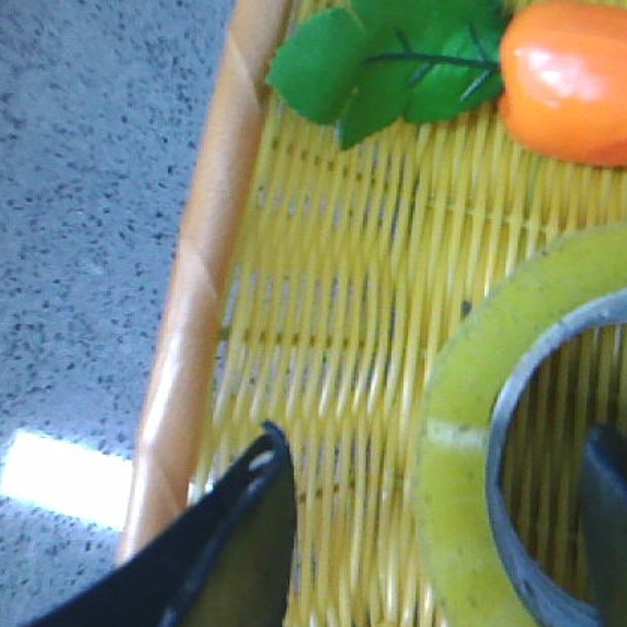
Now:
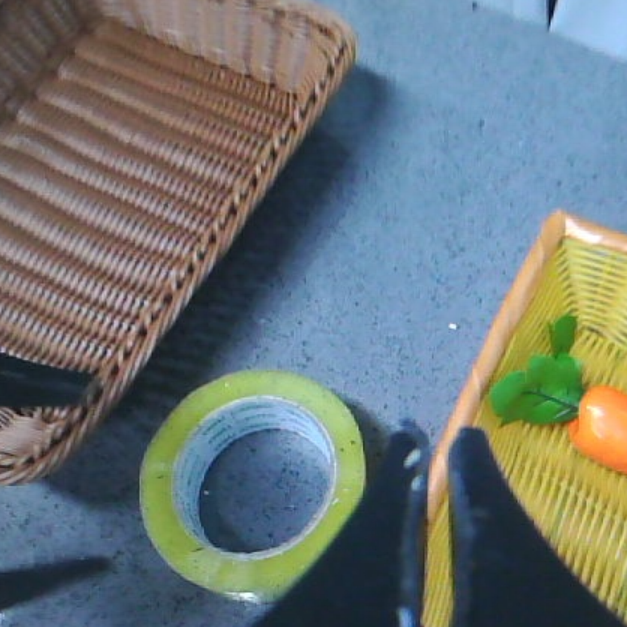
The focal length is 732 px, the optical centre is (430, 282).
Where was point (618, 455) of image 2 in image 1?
[601, 131]
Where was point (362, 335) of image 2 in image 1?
[104, 58]
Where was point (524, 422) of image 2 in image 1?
[411, 125]
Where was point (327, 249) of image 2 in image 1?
out of view
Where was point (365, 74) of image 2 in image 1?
out of view
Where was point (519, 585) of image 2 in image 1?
on the gripper
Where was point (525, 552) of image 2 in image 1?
on the gripper
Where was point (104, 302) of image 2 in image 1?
out of view
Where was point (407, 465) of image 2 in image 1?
on the gripper
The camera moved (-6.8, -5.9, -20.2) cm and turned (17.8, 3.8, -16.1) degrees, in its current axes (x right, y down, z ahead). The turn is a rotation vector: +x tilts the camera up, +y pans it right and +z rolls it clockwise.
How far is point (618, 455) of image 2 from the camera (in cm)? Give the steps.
Match in image 1: (601, 131)
Lens distortion: small
Without the rotation = (601, 131) rotated by (-17.8, -3.8, 16.1) degrees = (553, 404)
Parallax in x = 553 - 618 = -65 px
Pixels from centre = 553 - 430 = 123 px
Depth = (focal length × move right - pixels from centre × move ahead) / parallax = (732 × (-6.8) - 123 × (-20.2)) / (-65) = (-4977.6 - (-2484.6)) / (-65) = -2493 / (-65) = 38.4 cm
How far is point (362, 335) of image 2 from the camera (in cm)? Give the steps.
Match in image 1: (104, 58)
Lens distortion: small
Without the rotation = (104, 58) rotated by (-17.8, -3.8, 16.1) degrees = (109, 202)
Parallax in x = 109 - 362 = -253 px
Pixels from centre = 109 - 430 = -321 px
Depth = (focal length × move right - pixels from centre × move ahead) / parallax = (732 × (-6.8) - (-321) × (-20.2)) / (-253) = (-4977.6 - 6484.2) / (-253) = -11461.8 / (-253) = 45.3 cm
